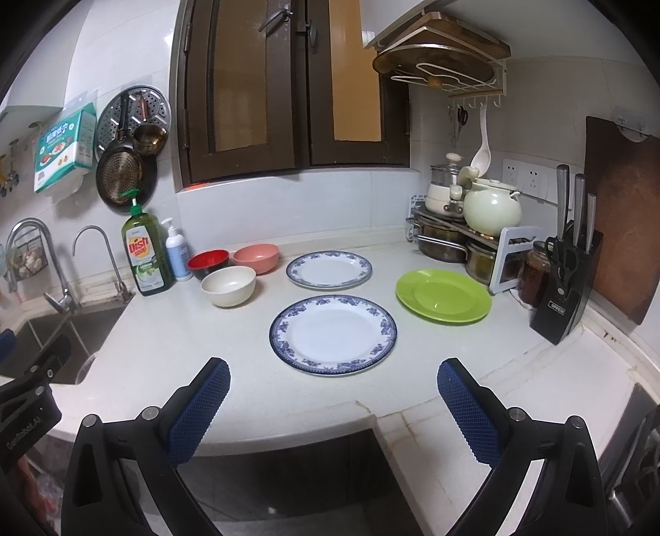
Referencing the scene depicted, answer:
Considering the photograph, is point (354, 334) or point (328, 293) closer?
point (354, 334)

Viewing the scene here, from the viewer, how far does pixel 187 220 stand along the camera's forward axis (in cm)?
57.9

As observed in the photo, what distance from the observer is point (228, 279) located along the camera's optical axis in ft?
1.724

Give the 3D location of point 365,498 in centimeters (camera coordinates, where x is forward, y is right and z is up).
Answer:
(23.3, 4.1, -27.1)

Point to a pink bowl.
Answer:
(256, 257)

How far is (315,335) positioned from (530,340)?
384mm

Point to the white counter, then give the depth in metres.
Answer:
(182, 344), 0.377 metres

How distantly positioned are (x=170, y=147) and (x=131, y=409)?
58.9 centimetres

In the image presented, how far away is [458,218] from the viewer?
0.574 meters

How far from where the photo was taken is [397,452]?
0.219 meters

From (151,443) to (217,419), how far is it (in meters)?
0.256

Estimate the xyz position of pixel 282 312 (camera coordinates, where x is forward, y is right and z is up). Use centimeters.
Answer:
(43.8, -8.9, -5.1)

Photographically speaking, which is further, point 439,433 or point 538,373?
point 538,373

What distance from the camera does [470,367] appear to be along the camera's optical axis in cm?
31.4

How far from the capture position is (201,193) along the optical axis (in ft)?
1.837

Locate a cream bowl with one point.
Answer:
[228, 285]

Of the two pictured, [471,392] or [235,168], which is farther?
[235,168]

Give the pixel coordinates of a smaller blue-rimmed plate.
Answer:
(328, 269)

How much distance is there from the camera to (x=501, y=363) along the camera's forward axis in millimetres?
311

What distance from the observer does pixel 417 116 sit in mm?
624

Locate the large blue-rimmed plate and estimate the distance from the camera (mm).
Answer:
(333, 334), 400 mm

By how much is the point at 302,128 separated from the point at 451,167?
0.416 metres

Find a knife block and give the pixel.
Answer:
(567,300)
